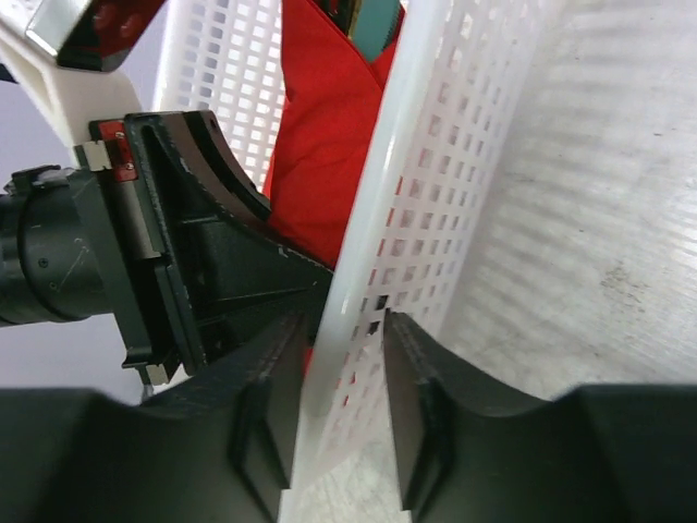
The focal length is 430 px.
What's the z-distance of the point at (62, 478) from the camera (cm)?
Approximately 3 centimetres
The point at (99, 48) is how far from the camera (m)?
Approximately 0.14 metres
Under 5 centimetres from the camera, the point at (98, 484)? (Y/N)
Y
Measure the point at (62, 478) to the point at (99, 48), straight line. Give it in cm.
Approximately 16 centimetres
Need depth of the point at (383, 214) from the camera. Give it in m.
Approximately 0.12 metres
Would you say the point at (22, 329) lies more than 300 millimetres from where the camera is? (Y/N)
Y
